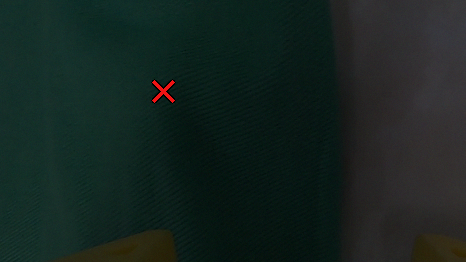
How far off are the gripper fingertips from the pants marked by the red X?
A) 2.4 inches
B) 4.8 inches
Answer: A
